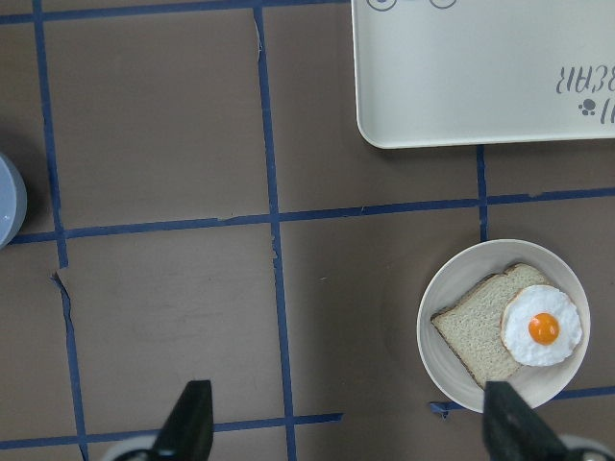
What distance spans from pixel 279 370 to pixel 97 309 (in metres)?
0.22

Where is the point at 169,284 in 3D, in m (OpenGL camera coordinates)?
(-0.160, -0.060, -0.508)

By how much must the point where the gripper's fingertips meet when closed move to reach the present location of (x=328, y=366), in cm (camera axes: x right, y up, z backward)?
(0.9, -9.9, -36.0)

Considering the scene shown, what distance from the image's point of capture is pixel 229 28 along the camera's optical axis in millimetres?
495

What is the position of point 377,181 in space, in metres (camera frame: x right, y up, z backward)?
(0.077, 0.058, -0.510)

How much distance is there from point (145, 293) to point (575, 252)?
50.2cm

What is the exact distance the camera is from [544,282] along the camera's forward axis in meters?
0.51

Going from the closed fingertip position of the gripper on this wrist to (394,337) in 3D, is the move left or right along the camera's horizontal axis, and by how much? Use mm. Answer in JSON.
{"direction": "right", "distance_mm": 86}

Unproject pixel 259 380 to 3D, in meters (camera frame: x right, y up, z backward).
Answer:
(-0.058, -0.173, -0.518)

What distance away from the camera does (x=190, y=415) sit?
12.3 centimetres

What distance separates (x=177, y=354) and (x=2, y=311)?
20.2 centimetres

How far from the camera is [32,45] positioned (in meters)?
0.49

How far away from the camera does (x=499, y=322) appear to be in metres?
0.51

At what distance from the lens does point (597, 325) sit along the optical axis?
53.0cm

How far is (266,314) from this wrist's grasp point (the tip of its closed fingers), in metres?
0.36

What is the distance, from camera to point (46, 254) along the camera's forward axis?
19.72 inches

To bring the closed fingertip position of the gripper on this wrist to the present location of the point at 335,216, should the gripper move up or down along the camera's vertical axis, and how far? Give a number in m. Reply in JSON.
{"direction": "up", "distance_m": 0.076}

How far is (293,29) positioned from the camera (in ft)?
1.63

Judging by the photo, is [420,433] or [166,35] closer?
[166,35]

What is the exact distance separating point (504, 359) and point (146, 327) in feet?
1.34

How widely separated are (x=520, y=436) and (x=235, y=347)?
42.7 centimetres

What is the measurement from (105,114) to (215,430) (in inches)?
15.04

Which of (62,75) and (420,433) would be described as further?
(420,433)

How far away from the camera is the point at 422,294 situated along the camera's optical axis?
520mm
